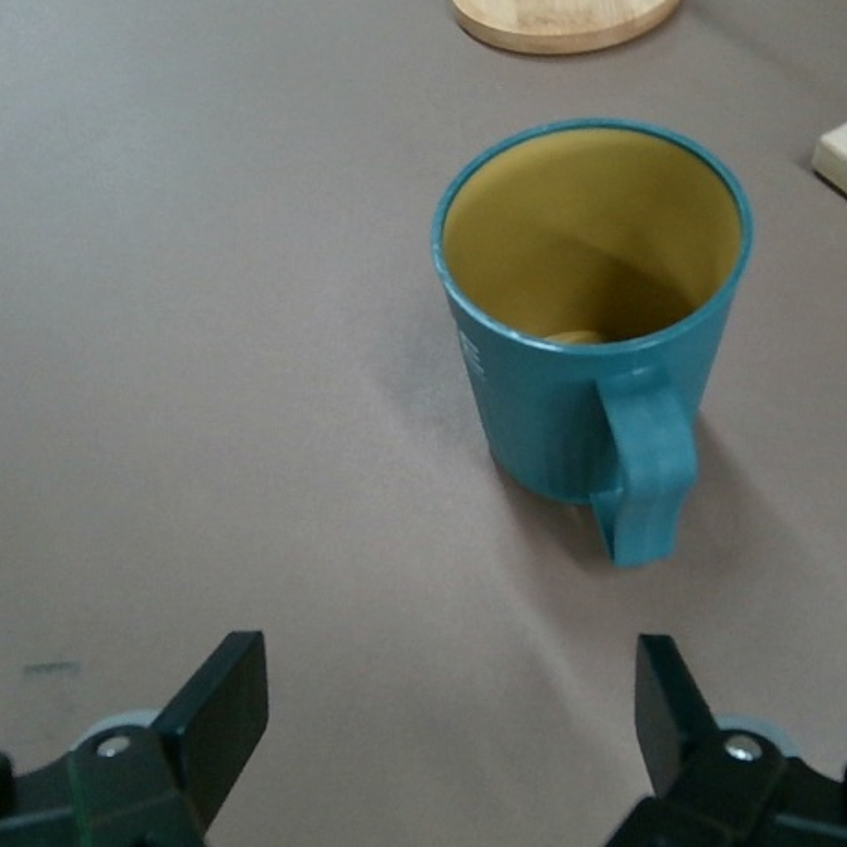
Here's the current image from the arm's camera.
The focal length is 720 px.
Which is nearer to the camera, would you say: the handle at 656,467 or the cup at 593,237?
The closer one is the handle.
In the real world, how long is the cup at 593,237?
I'd guess 5 inches.
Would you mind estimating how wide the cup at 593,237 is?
Best guess: 3 inches.
